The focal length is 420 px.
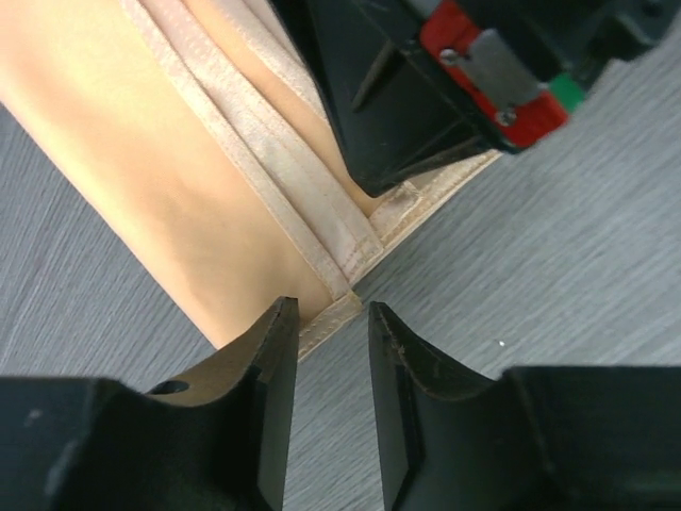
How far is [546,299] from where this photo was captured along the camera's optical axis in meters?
0.145

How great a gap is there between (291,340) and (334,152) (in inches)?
2.64

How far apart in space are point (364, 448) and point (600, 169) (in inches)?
5.67

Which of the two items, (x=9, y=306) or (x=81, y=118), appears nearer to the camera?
(x=81, y=118)

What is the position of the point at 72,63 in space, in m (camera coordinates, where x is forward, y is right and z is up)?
(0.152, -0.099, 0.072)

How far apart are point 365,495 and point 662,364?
0.134 meters

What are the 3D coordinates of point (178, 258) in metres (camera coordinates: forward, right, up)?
(0.154, -0.060, 0.000)

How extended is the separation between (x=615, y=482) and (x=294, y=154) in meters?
0.133

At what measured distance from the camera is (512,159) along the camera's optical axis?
0.133 metres

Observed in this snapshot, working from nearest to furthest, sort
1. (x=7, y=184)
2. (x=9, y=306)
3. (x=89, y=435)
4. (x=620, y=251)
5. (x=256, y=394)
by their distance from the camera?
(x=89, y=435) < (x=256, y=394) < (x=620, y=251) < (x=7, y=184) < (x=9, y=306)

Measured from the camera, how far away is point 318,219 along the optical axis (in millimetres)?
151

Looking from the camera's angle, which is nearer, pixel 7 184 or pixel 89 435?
pixel 89 435

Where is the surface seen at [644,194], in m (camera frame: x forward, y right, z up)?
(0.127, 0.093, 0.020)

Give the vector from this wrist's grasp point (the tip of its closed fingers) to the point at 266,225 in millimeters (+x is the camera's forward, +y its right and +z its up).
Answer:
(4, -24, 30)

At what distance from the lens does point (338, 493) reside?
0.198 metres

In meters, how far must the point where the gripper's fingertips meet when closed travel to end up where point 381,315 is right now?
0.029

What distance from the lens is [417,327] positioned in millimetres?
160

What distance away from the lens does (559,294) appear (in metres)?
0.143

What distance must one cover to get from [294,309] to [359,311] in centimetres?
3.2

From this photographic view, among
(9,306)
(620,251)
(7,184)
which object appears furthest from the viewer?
(9,306)

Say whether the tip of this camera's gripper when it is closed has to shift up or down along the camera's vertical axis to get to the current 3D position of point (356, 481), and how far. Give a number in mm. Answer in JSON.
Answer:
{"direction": "down", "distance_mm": 85}

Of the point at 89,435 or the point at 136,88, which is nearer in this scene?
the point at 89,435

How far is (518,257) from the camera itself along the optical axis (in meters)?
0.142

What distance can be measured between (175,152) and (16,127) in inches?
3.35

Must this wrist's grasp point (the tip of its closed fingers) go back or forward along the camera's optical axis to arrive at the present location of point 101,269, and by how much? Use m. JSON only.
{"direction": "forward", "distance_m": 0.042}

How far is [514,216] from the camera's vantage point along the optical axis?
0.139 meters

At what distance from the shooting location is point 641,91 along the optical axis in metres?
0.119
